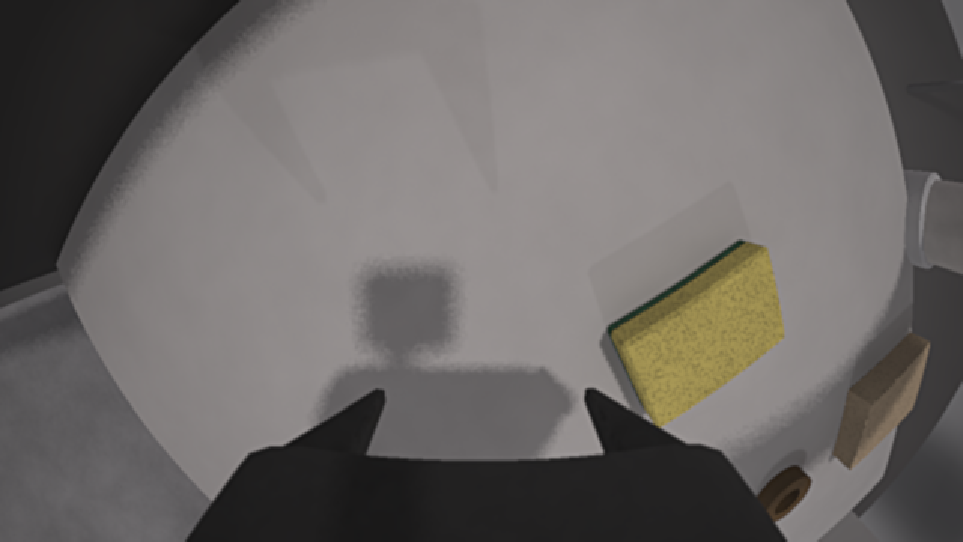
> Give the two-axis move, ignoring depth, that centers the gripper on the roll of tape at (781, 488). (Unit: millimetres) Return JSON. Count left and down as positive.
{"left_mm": -255, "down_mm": 155}
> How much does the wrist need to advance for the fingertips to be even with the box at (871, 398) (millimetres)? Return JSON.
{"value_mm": 33}
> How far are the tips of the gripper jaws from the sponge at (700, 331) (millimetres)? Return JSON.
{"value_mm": 108}
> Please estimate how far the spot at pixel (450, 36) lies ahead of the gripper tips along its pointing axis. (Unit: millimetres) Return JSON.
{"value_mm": 55}
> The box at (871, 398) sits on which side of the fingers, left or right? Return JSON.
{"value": "right"}
